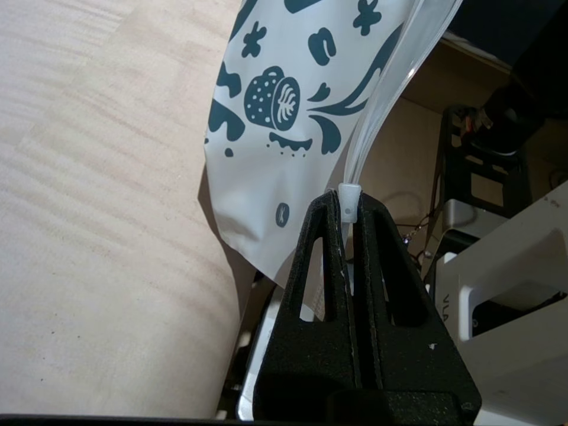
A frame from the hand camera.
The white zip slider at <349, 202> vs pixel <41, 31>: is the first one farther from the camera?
No.
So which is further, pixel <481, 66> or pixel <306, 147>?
Pixel <481, 66> is deeper.
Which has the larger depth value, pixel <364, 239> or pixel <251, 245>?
Pixel <251, 245> is more distant.
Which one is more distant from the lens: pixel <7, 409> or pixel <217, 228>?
Pixel <217, 228>, by depth.
